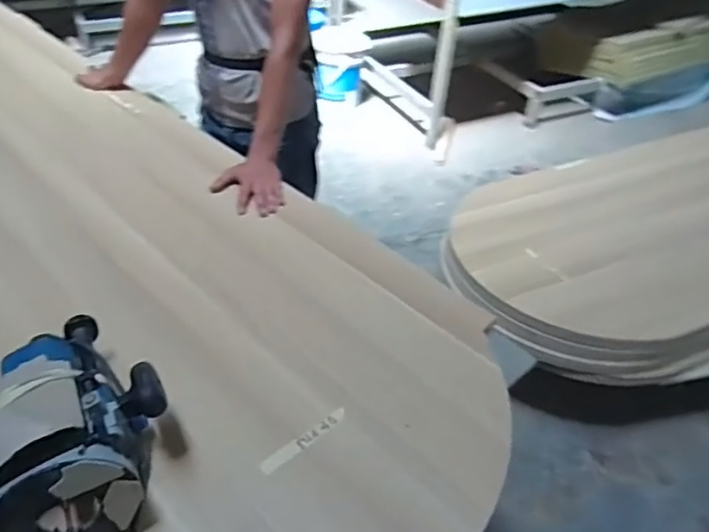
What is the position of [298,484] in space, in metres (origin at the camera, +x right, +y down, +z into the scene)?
(-0.075, 0.281, 0.768)

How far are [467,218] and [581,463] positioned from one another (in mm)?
1012

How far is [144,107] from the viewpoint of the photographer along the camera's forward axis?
1.584 meters

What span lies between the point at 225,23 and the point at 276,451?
1026 millimetres

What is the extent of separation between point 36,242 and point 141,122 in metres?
0.533

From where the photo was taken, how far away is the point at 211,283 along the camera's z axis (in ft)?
3.386

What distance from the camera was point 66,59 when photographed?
5.797 ft

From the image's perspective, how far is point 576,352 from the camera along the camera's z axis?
1.788 metres

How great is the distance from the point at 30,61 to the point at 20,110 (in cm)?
31.8

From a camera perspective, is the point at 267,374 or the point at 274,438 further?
the point at 267,374

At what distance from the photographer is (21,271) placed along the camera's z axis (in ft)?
3.363

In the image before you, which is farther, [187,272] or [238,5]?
[238,5]

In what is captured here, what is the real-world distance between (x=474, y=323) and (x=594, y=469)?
1.086 m

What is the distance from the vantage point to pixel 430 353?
3.140 feet

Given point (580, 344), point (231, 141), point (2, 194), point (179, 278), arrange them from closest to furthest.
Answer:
point (179, 278)
point (2, 194)
point (231, 141)
point (580, 344)

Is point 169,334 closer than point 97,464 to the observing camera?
No

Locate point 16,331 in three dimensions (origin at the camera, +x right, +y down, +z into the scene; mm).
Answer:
(-547, 106, 921)

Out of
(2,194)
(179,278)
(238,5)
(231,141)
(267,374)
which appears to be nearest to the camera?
(267,374)

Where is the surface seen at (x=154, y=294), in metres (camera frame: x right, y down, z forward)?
(-0.344, 0.049, 1.000)

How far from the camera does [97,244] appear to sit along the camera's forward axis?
1.089m

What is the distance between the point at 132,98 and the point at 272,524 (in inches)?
50.63

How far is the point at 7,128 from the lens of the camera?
147.1 cm

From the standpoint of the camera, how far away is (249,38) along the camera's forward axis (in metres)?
1.380
